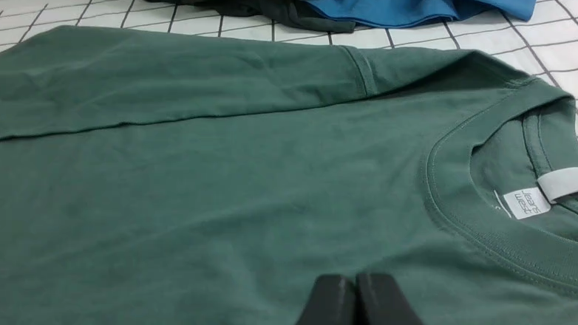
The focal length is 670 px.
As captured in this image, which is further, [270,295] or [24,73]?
[24,73]

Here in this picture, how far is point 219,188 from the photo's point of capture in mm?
399

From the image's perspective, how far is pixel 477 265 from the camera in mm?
309

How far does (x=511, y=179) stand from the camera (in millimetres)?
360

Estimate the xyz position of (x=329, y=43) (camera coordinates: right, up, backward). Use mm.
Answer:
(32, 96, -537)

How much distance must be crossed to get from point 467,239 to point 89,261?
197 mm

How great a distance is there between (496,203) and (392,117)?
106 mm

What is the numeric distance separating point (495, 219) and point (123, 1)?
0.493m

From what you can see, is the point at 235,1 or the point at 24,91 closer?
the point at 24,91

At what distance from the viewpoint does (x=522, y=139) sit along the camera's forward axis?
1.269ft

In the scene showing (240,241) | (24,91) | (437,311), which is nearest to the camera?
(437,311)

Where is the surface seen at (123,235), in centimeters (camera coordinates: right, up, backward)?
(-9.1, -4.0, -37.8)

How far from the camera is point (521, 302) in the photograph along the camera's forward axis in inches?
11.38

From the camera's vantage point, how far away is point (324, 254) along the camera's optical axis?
33.6cm

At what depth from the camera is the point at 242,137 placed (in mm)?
441

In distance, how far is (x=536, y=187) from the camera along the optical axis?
352 mm

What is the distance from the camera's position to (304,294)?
316 millimetres

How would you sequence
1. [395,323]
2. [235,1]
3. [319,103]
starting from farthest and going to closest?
[235,1]
[319,103]
[395,323]

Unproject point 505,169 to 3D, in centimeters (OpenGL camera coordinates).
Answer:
(12.1, -0.4, -36.8)

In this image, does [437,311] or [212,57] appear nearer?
[437,311]

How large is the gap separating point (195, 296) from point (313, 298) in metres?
0.233

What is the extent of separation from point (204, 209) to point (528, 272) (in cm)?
18.0
